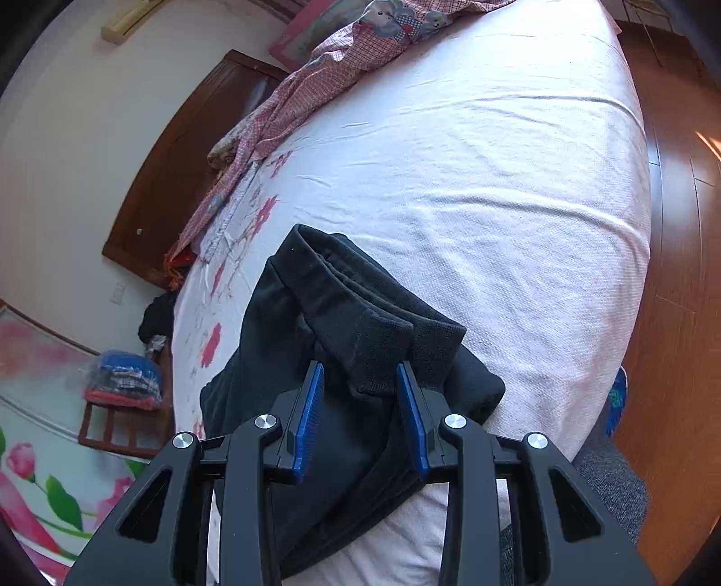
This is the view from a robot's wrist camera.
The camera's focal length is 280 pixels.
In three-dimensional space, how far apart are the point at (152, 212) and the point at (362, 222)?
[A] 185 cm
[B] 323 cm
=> [A] 185 cm
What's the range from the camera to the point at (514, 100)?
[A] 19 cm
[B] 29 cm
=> [A] 19 cm
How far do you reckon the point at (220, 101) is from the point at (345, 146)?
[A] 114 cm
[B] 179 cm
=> [B] 179 cm
